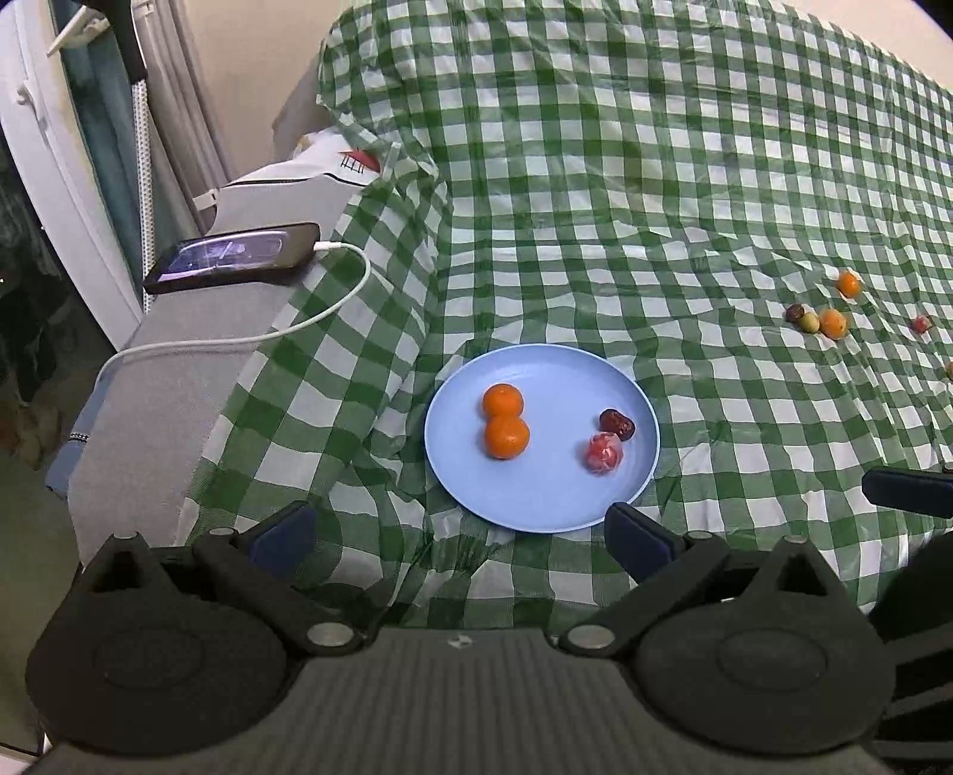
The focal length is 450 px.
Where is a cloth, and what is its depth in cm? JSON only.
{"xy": [656, 179], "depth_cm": 58.3}
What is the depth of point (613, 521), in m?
0.132
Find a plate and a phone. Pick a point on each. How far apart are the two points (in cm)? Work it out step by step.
Plate: at (477, 489), depth ~ 35.2 cm
Phone: at (233, 258), depth ~ 32.8 cm
Offset in the image plane ~ 28.2 cm
Depth offset = 35.2 - 32.8 = 2.4 cm
Straight-line distance = sqrt(offset in the image plane**2 + depth offset**2) = sqrt(28.2**2 + 2.4**2) = 28.3 cm
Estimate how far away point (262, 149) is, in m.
0.824
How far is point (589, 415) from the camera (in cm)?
39.4
